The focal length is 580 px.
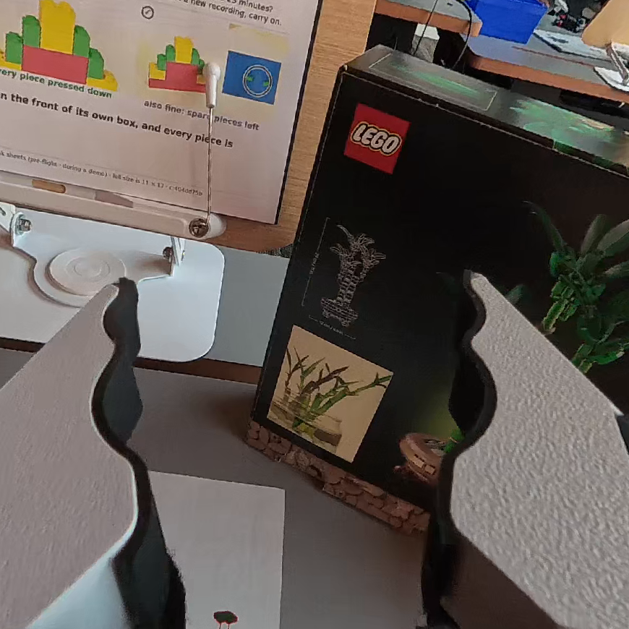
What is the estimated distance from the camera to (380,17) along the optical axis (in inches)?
56.92

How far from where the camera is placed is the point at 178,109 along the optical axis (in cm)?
34.4

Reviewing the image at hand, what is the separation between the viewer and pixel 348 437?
1.203 ft

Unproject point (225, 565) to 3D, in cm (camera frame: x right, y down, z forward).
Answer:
(-5.3, 15.1, 34.3)

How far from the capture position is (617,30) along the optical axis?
1.599 metres

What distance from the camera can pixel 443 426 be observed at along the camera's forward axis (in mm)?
335

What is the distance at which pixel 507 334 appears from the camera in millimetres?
109

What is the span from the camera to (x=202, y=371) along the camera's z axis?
18.34 inches

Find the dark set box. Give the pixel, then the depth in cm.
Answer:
(507, 270), 27.3 cm

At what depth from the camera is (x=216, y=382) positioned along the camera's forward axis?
1.471ft

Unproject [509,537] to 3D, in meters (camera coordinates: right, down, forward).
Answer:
(0.024, 0.027, 0.071)
